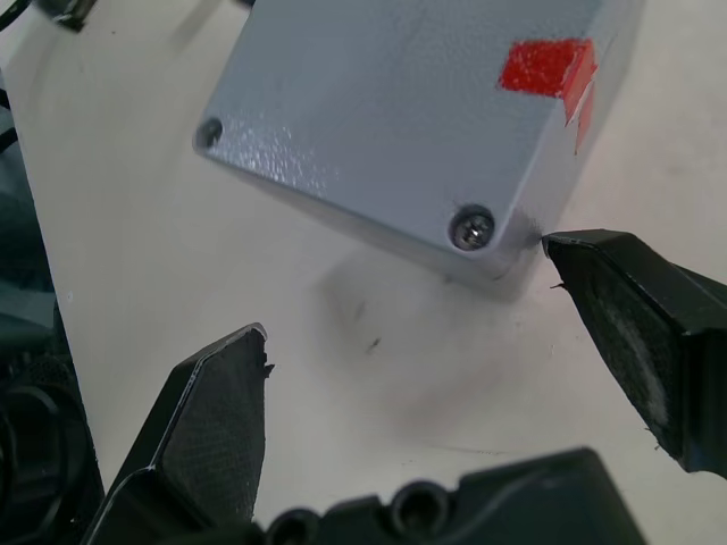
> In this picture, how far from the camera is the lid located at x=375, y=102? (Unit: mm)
Approx. 82 mm
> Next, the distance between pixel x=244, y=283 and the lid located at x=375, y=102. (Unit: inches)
Approx. 2.9 in
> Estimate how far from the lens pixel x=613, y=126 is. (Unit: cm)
Approx. 11.3 cm
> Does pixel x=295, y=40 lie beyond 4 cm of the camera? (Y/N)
Y
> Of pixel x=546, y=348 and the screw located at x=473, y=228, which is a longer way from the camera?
Pixel x=546, y=348
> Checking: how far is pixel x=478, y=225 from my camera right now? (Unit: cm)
Approx. 7.0 cm
